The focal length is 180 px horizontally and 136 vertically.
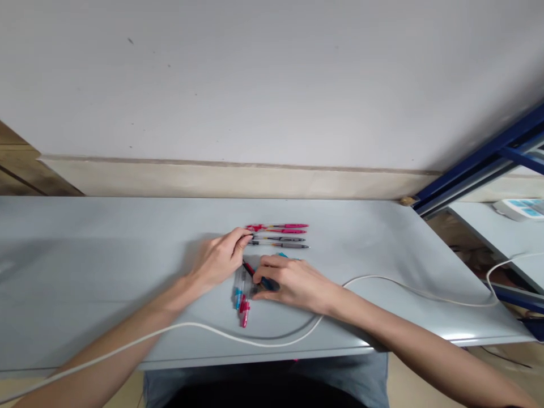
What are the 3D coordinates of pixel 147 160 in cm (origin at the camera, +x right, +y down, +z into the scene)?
(-27.2, -12.5, 38.5)

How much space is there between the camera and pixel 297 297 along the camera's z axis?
9.99 inches

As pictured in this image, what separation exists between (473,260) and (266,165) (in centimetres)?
139.2

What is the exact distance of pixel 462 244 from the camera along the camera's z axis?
95.6 cm

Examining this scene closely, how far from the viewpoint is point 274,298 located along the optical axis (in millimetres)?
274

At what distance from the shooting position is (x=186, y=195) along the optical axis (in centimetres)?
49.0

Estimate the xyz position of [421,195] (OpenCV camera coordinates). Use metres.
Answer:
(0.412, -0.030, 0.507)

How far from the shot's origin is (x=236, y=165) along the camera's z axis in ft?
1.35

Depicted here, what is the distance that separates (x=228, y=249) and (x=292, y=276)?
10.7cm

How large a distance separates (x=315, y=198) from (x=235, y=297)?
358 mm

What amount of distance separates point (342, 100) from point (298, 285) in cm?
98.4

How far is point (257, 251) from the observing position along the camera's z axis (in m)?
0.37

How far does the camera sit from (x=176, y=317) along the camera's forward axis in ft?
0.83

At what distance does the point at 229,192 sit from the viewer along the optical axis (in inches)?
18.74

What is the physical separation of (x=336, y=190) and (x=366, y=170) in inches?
3.74

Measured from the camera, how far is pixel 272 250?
0.38 meters

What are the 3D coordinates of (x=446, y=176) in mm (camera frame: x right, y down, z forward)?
(425, -89, 450)
